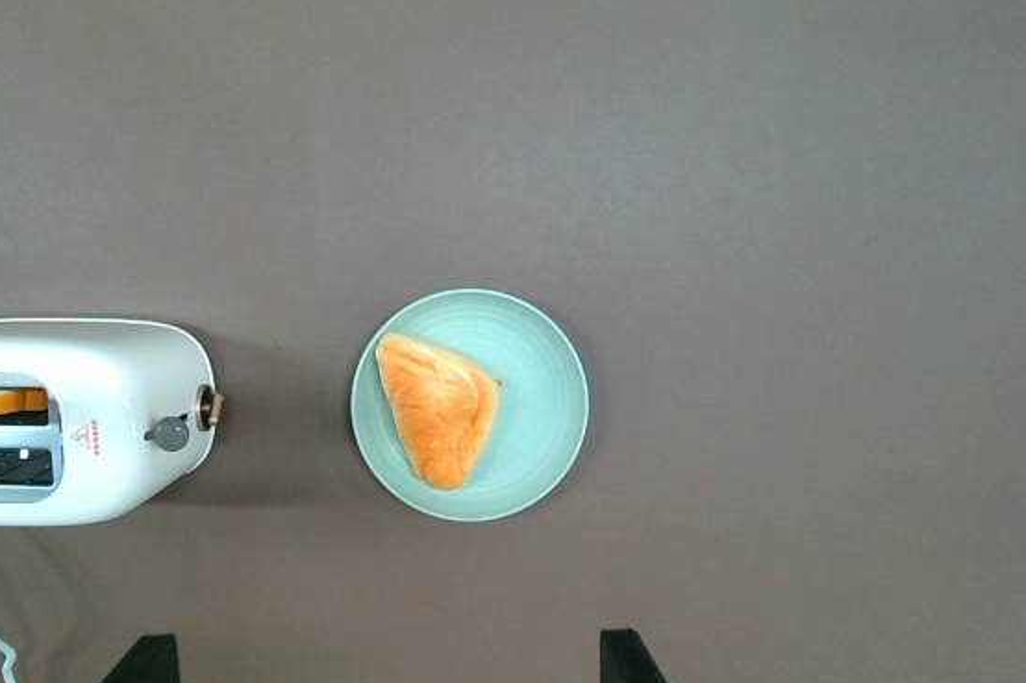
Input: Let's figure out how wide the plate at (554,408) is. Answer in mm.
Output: 202 millimeters
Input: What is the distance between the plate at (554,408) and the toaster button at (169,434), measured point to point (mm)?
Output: 307 millimeters
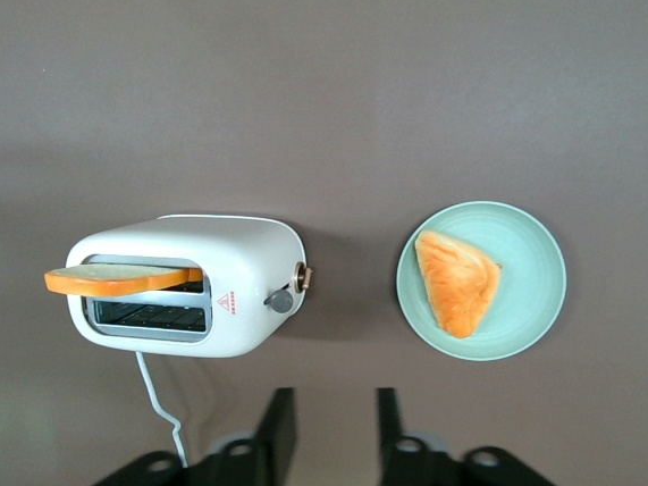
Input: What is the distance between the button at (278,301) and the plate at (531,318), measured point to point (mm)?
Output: 307 millimeters
